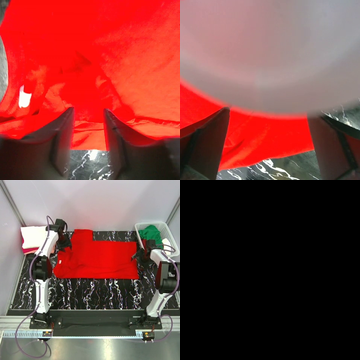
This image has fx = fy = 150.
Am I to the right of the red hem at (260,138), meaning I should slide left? yes
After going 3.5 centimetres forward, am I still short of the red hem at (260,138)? no
